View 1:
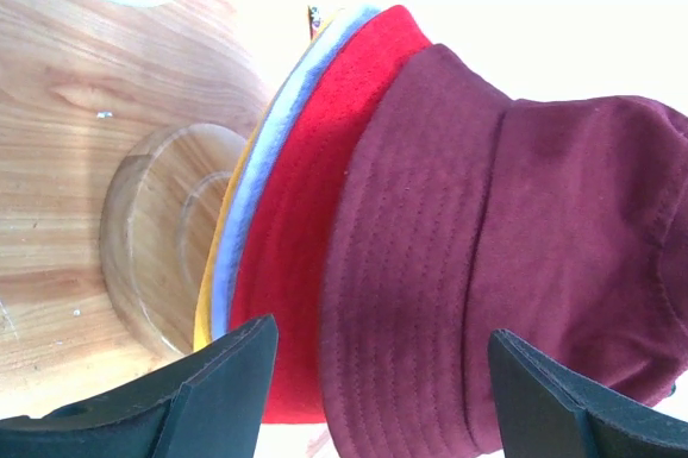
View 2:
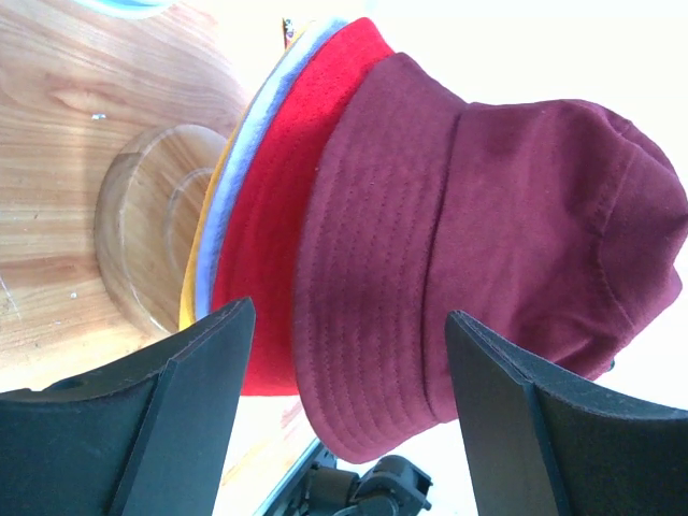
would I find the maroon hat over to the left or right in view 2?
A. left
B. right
B

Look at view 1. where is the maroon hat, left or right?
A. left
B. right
B

